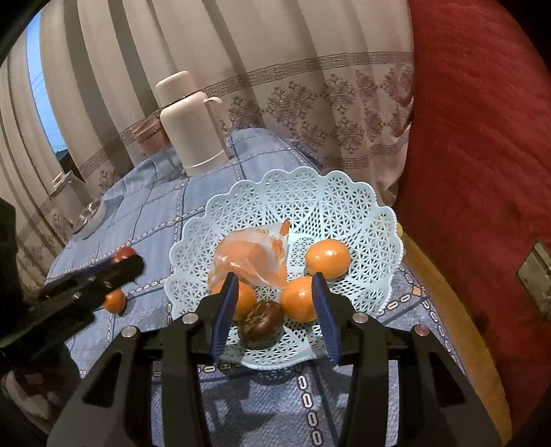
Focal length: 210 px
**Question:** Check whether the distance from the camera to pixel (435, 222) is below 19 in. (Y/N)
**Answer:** N.

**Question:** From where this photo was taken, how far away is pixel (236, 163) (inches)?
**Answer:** 17.3 in.

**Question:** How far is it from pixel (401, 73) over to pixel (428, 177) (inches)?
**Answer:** 18.6 in.

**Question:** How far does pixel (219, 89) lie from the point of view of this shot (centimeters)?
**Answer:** 55.7 cm.

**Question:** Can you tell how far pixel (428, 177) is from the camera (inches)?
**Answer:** 29.2 in.

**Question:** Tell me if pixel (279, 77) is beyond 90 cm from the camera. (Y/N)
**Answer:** N.

